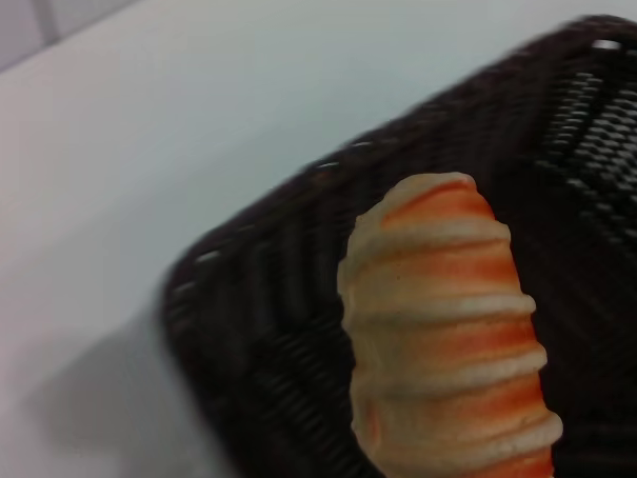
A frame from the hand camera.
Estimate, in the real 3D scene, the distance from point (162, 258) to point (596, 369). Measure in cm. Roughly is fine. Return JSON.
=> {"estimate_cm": 25}
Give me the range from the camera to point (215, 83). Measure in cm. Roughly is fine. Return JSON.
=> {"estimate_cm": 43}
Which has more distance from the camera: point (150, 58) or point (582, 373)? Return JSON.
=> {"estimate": "point (150, 58)"}
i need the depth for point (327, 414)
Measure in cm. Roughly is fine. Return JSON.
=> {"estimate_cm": 34}
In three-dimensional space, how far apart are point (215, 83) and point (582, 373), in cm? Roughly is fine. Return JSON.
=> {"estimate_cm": 29}
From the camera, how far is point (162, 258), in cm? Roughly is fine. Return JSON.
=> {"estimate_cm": 36}
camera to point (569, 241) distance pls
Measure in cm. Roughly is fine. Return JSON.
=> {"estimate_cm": 41}
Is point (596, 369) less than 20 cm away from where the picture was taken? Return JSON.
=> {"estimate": false}
